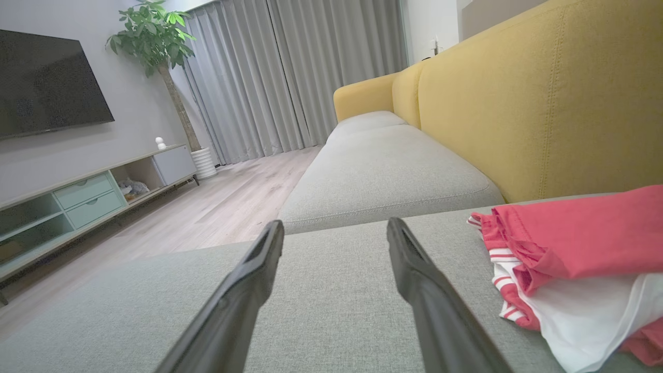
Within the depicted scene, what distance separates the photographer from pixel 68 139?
195.2 centimetres

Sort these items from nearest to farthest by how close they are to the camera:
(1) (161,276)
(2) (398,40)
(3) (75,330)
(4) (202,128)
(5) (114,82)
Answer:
1. (3) (75,330)
2. (1) (161,276)
3. (5) (114,82)
4. (2) (398,40)
5. (4) (202,128)

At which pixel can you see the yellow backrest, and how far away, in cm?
(544,104), 44.0 cm

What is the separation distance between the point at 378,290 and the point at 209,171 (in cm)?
340.9

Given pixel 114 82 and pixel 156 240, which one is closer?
pixel 156 240

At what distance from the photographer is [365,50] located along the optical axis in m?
3.184

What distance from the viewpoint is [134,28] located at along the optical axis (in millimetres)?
2507

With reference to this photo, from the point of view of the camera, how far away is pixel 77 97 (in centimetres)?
200.3

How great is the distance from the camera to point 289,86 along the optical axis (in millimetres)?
3430

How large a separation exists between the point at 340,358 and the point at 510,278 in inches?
6.63

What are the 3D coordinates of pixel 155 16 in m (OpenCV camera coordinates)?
(-1.856, -2.013, 2.585)

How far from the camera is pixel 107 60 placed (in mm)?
2372

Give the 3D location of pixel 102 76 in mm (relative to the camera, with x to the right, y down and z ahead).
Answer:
(-2157, -1233, 2307)

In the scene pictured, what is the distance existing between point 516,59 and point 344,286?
1.803ft

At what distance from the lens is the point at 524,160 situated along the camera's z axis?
1.658ft

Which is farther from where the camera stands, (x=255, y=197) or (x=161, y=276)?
(x=255, y=197)

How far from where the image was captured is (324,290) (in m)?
0.287

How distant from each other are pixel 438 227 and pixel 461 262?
9.6cm
